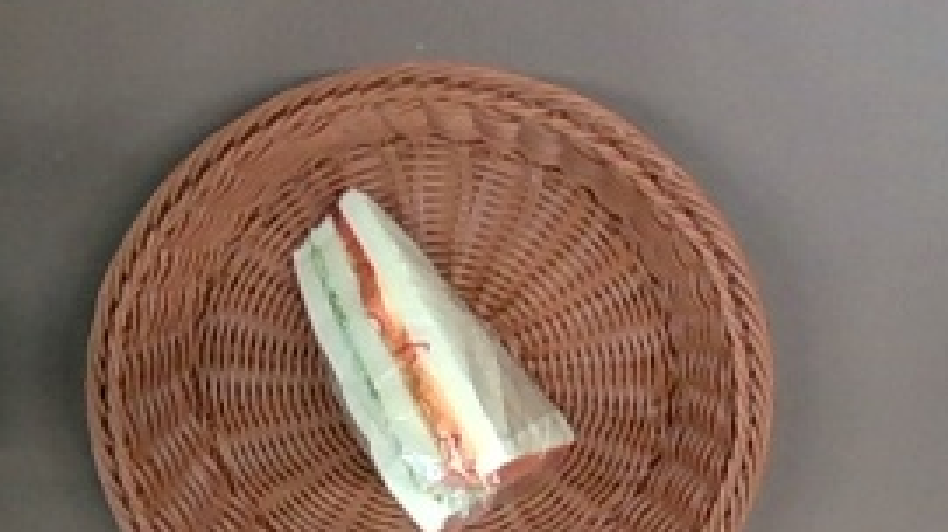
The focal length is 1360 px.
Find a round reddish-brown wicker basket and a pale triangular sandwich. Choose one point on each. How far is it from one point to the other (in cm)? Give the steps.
Round reddish-brown wicker basket: pixel (246, 526), depth ~ 63.4 cm
Pale triangular sandwich: pixel (428, 365), depth ~ 53.4 cm
Difference across the image ~ 12.8 cm
Depth difference = 63.4 - 53.4 = 10.0 cm
Distance = sqrt(difference across the image**2 + depth difference**2) = sqrt(12.8**2 + 10.0**2) = 16.2 cm
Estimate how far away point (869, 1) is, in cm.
61.0
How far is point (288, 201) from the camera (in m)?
0.61
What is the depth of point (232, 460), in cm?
63.4
